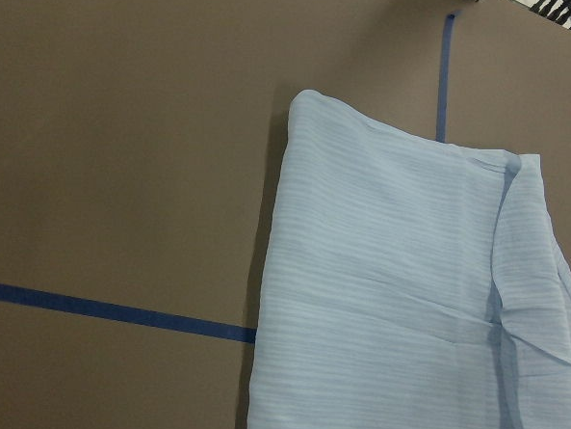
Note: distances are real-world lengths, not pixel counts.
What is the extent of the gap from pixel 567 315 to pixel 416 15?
12.61 inches

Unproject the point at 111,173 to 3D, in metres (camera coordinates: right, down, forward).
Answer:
(-0.120, -0.029, 0.309)

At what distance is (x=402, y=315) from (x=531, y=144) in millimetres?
238

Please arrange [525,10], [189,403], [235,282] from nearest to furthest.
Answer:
1. [189,403]
2. [235,282]
3. [525,10]

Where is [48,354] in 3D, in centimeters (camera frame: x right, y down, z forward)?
(-14.4, 8.5, 26.9)

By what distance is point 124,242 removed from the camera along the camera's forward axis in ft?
0.987

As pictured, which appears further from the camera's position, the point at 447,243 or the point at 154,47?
the point at 447,243

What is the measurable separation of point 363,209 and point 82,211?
0.213 meters

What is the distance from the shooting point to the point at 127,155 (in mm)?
316

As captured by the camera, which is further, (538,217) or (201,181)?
(538,217)

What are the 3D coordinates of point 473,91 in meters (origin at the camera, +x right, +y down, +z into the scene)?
(0.185, -0.122, 0.446)

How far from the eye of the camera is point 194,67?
0.352 metres

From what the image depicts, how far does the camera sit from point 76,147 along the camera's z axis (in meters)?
0.306

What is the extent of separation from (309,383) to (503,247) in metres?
0.222

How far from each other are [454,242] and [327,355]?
15.5cm

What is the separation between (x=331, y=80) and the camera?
392 mm

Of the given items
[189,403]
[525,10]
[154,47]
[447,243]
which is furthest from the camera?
[525,10]

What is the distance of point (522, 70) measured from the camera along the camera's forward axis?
479mm

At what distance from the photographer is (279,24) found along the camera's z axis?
0.389 m

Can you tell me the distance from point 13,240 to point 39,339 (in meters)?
0.064

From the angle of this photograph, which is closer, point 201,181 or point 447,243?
point 201,181

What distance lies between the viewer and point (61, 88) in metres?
0.313

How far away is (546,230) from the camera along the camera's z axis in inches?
16.99
